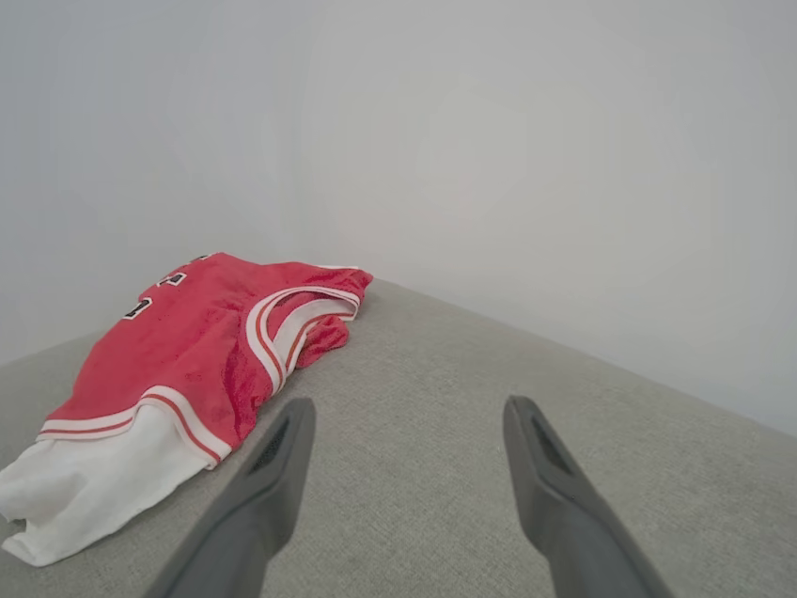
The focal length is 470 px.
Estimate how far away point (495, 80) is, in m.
0.528
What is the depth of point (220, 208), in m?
0.895
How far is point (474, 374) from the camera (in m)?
0.364
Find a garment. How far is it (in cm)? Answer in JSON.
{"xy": [181, 378], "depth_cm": 28.8}
